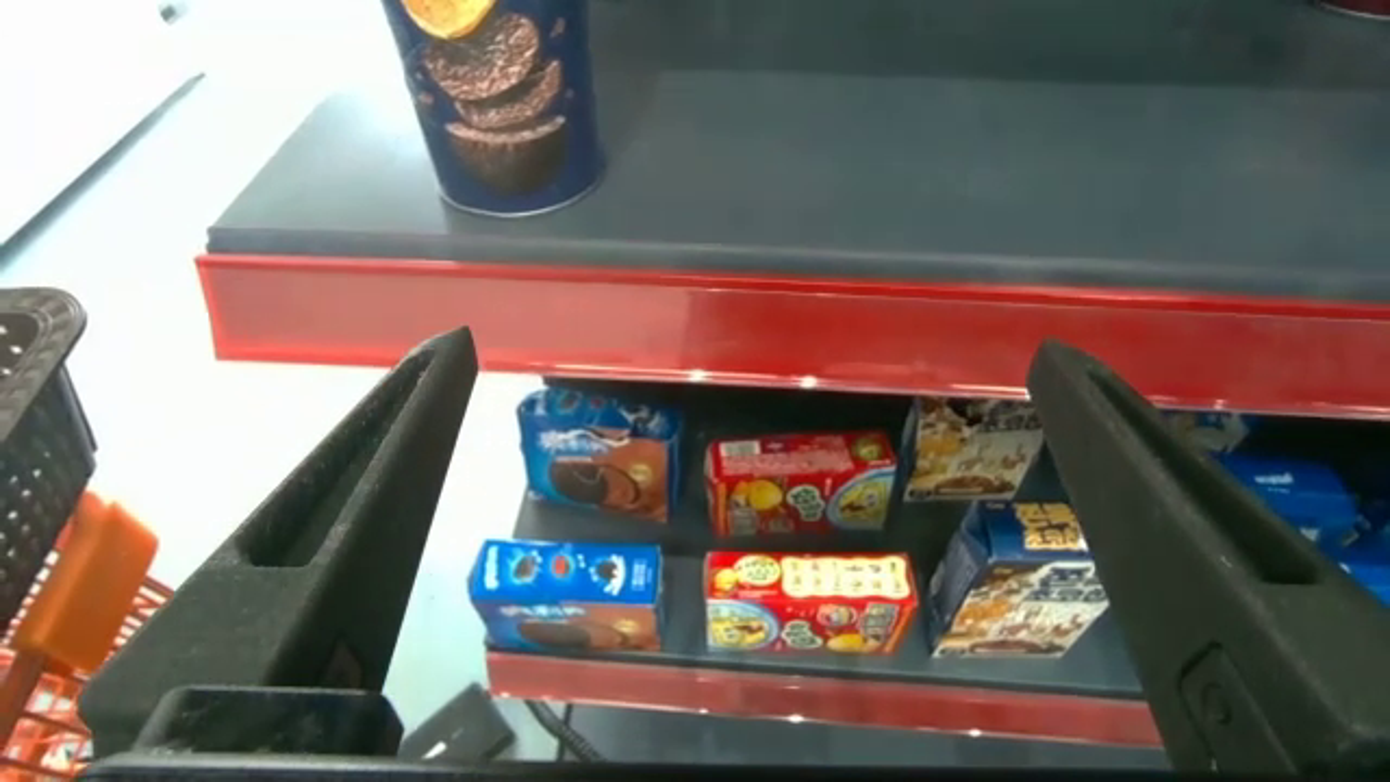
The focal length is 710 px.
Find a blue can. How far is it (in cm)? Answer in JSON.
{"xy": [494, 53], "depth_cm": 21.7}
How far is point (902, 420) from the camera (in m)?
0.59
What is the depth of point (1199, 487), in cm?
9.2
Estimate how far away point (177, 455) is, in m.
1.34
